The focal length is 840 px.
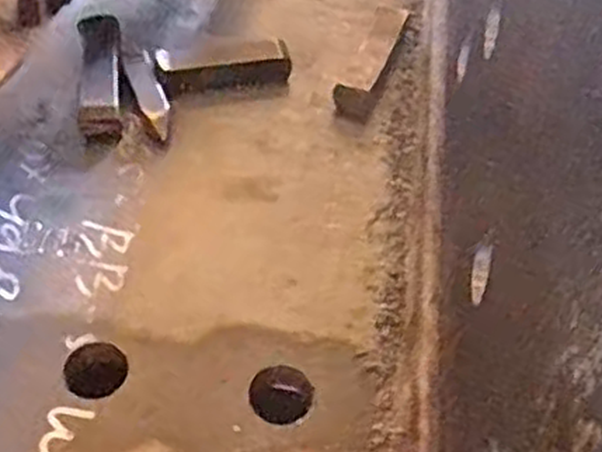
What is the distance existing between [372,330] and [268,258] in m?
0.058

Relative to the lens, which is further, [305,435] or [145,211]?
[145,211]

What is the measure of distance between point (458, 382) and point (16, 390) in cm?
17.7

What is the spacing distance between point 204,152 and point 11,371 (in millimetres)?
140

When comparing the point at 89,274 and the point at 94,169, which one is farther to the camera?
the point at 94,169

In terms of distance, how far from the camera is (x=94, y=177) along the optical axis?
404 mm

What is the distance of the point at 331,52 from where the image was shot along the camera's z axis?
1.562 ft

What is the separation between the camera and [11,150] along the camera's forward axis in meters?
0.409

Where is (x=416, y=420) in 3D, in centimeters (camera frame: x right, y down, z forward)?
(4.6, 7.7, 33.3)

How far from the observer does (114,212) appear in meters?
0.390

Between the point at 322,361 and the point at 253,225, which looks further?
the point at 253,225

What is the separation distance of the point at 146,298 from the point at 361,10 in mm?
238

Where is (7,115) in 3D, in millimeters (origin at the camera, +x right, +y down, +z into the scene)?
(-148, -55, 422)

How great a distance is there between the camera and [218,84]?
0.441m

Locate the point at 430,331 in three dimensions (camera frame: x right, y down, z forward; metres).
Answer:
(0.055, 0.045, 0.360)

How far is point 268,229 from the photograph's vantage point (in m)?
0.389

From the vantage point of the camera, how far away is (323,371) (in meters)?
0.346

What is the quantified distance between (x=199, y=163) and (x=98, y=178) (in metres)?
0.049

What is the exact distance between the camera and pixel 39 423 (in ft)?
1.053

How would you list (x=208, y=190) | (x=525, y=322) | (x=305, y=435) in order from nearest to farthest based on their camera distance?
(x=305, y=435) < (x=525, y=322) < (x=208, y=190)

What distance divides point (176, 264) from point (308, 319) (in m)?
0.064

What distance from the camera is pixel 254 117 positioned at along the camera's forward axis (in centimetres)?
43.4

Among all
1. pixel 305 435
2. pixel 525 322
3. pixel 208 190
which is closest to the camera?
pixel 305 435
